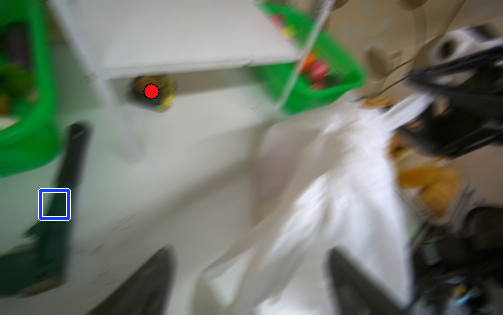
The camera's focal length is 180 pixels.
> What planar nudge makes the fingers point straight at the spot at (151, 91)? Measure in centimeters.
19 centimetres left, then 4 centimetres up
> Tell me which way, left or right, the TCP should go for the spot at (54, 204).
Left
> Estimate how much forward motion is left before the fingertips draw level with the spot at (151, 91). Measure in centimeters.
29 centimetres
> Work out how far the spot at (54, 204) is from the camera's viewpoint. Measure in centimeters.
22 centimetres
